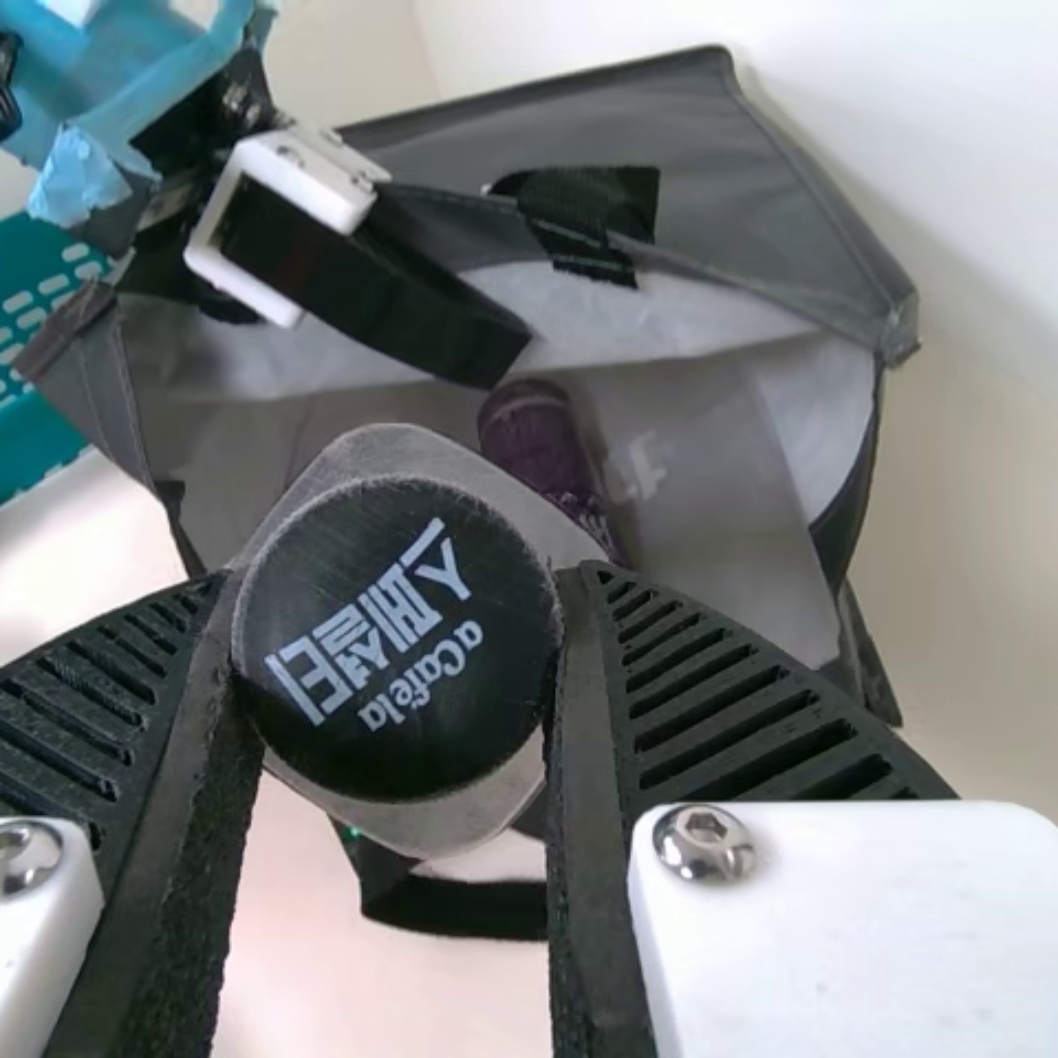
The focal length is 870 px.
> Teleop here, how wide is the black cap near x=395, y=638 so I can set the jaws? Roughly is fine. Reply in plain English.
About 4 centimetres.
> Compute the depth of the black cap near x=395, y=638 in camera coordinates. Roughly is fine. Reply in plain English.
I'd estimate 10 centimetres.
